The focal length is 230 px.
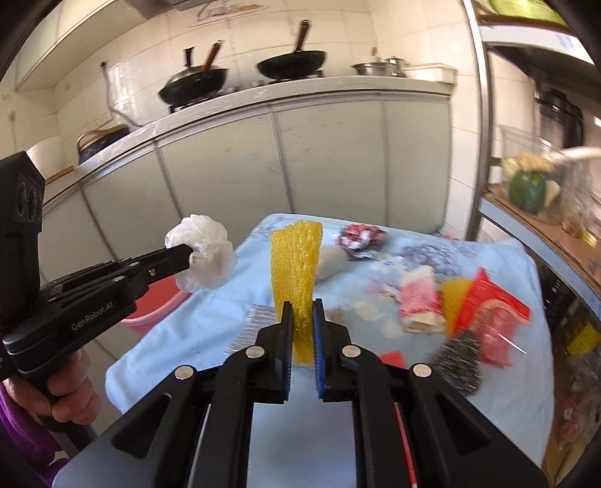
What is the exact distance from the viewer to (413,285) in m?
0.25

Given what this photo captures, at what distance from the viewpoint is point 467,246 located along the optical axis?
0.951 ft

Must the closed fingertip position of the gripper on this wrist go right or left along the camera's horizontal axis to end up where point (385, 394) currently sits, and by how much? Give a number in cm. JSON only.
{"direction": "right", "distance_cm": 2.5}

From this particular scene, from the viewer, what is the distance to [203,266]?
158mm

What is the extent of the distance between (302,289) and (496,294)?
0.674ft

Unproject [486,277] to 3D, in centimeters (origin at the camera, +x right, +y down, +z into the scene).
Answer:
(19.5, 3.2, 18.4)

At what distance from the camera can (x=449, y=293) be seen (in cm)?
23.4

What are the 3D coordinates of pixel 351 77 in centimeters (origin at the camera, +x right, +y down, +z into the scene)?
(16.7, -56.8, 60.3)

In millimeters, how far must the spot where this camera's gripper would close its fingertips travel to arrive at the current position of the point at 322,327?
35

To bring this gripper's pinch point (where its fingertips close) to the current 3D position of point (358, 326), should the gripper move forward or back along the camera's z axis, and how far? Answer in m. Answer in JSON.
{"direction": "forward", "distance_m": 0.126}

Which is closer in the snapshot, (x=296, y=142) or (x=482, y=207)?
(x=482, y=207)

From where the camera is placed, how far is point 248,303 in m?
0.31

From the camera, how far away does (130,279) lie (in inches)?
3.99

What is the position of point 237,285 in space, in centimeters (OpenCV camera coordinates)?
(-9.9, 5.8, 34.6)

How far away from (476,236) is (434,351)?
1.341 ft

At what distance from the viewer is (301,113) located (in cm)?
65.8

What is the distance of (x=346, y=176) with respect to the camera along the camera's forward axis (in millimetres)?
815

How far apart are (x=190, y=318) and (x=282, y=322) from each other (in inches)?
10.22

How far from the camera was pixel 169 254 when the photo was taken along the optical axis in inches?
5.64

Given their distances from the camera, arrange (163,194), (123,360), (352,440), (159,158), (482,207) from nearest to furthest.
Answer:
(352,440) < (123,360) < (482,207) < (159,158) < (163,194)

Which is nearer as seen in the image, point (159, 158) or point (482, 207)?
point (482, 207)

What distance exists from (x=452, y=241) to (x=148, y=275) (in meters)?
0.38

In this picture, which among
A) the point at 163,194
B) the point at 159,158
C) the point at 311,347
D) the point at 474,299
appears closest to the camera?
the point at 311,347

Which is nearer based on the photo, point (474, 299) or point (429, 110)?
point (474, 299)

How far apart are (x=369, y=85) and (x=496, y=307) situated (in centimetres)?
77.5

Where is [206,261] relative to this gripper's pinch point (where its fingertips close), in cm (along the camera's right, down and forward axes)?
(-7.0, -2.7, 2.9)

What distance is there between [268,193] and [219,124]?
293mm
